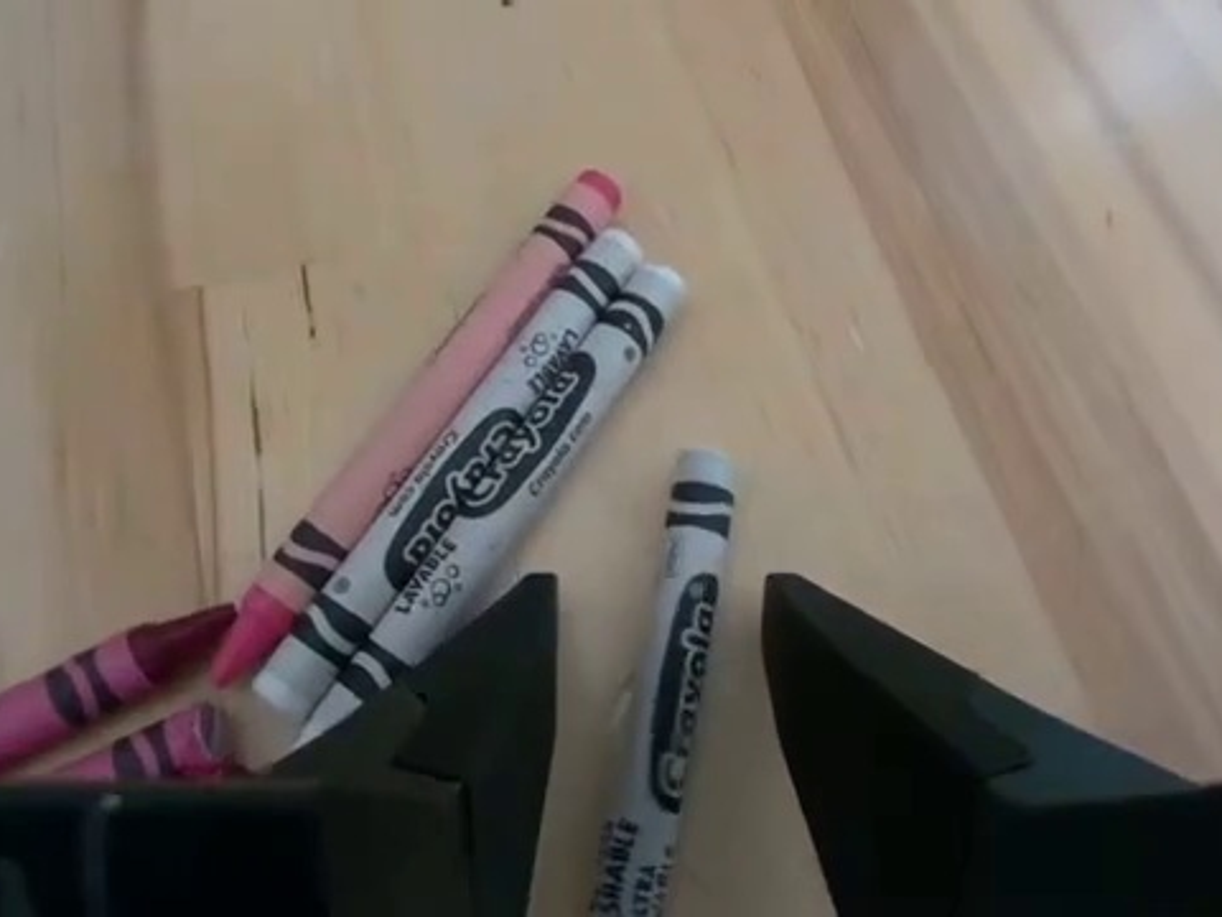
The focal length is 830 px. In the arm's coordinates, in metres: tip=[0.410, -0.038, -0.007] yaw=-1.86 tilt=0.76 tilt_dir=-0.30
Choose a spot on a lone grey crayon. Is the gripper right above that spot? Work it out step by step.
Lone grey crayon: at (681, 635)
Going straight down, the gripper lands at: (672, 603)
Gap right in the picture ~ 0.000 m
Gap up in the picture ~ -0.005 m
Picture right, in the arm's axes = (cos(yaw), sin(yaw)) = (cos(-1.86), sin(-1.86)) = (-0.285, -0.958)
Picture up, in the arm's axes = (-sin(yaw), cos(yaw)) = (0.958, -0.285)
Move = gap right * picture right + gap up * picture up = 0.000 * (-0.285, -0.958) + (-0.005) * (0.958, -0.285) = (-0.005, 0.001) m
Goal = tip + move = (0.410, -0.038) + (-0.005, 0.001) = (0.405, -0.037) m
Distance to move = sqrt((-0.005)**2 + 0.001**2) = 0.005 m
Lined up (within 0.02 m)? 0.005 < 0.02, so yes
